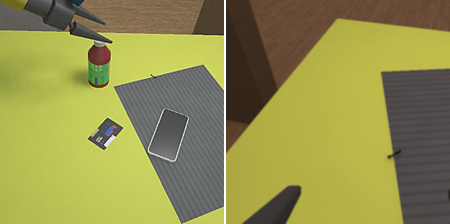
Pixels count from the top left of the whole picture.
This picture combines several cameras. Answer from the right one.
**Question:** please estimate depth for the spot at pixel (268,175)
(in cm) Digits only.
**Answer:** 34.5

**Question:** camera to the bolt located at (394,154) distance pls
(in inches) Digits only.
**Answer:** 13.3

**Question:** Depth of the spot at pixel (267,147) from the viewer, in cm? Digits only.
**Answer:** 37.7

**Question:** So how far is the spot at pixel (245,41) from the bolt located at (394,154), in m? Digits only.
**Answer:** 1.065

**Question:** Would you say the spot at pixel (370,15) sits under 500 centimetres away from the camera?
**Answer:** yes

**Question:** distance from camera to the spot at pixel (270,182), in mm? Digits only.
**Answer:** 337

